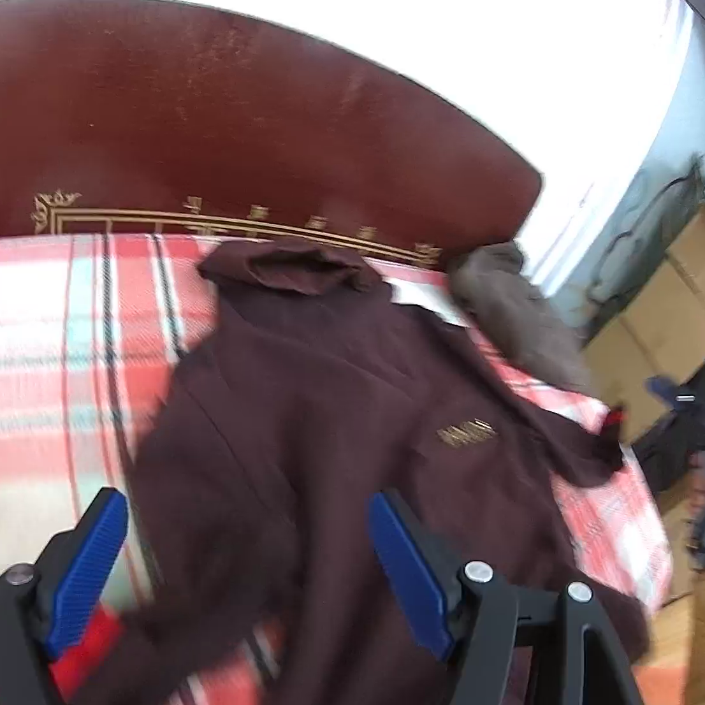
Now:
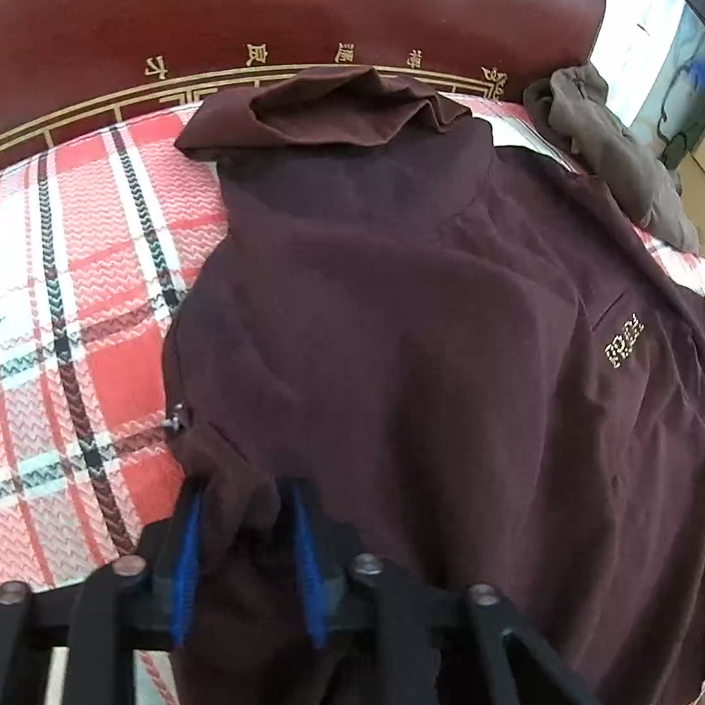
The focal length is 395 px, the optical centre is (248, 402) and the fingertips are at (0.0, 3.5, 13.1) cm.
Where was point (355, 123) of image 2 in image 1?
[303, 278]
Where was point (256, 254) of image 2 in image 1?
[229, 341]
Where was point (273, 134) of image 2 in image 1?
[252, 278]
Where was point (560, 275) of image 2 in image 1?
[414, 384]
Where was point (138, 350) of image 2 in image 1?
[155, 375]
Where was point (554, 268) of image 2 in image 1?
[410, 379]
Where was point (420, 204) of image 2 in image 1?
[329, 331]
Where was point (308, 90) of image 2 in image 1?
[279, 255]
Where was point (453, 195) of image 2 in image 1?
[352, 328]
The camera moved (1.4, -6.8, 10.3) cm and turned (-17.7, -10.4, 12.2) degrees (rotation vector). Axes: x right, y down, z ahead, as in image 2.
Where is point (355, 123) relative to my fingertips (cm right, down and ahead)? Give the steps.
Match in image 1: (303, 278)
Lens distortion: too large to triangulate
Depth ≈ 16.0 cm
Right of the camera ≈ 5.5 cm
Down from the camera ≈ -14.3 cm
From the fingertips = (right, down, depth) - fingertips = (5.5, -14.3, 16.0) - (0.0, 3.5, 13.1) = (5.5, -17.8, 2.9) cm
Between the fingers? no
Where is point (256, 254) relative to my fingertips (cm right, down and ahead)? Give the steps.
Match in image 1: (229, 341)
Lens distortion: too large to triangulate
Depth ≈ 14.0 cm
Right of the camera ≈ 0.3 cm
Down from the camera ≈ -5.5 cm
From the fingertips = (right, down, depth) - fingertips = (0.3, -5.5, 14.0) - (0.0, 3.5, 13.1) = (0.3, -9.0, 0.9) cm
Between the fingers? no
